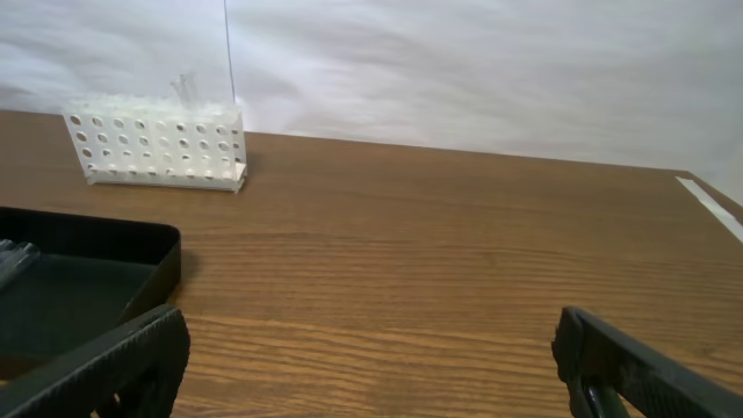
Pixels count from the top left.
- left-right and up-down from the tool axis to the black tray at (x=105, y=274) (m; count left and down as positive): [+0.236, +0.131]
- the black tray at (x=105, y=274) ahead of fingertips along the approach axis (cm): 18.8
